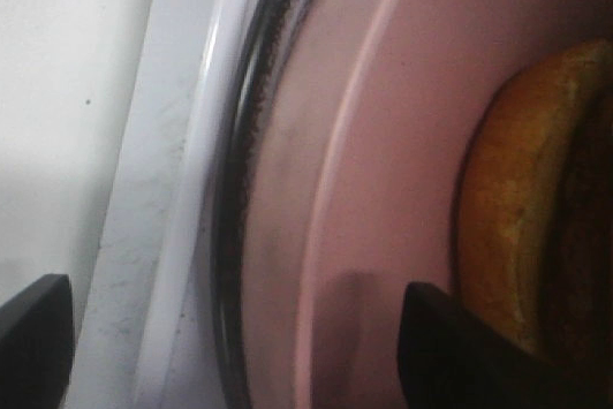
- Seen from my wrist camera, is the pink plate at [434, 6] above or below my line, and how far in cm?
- Up by 6 centimeters
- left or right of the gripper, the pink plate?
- Right
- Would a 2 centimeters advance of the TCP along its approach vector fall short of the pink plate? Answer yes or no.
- Yes
